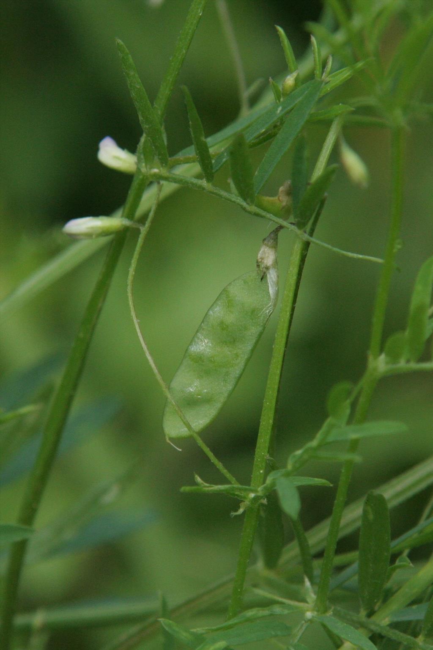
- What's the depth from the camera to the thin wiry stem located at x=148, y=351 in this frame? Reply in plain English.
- Measured from the camera, the thin wiry stem located at x=148, y=351 is 0.07 metres away.
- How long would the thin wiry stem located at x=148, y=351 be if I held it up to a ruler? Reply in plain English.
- At full length, the thin wiry stem located at x=148, y=351 measures close to 0.02 metres.
